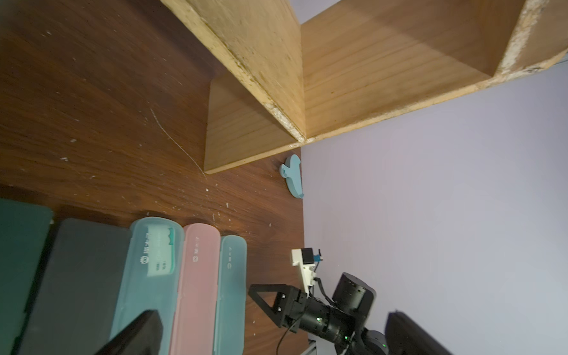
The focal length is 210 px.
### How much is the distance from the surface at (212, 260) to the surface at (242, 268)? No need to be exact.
84mm.

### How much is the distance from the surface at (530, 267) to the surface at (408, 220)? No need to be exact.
264mm.

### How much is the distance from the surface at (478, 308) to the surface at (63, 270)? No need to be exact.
805mm.

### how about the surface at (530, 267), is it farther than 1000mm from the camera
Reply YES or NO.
NO.

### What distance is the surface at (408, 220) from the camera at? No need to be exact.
649mm.

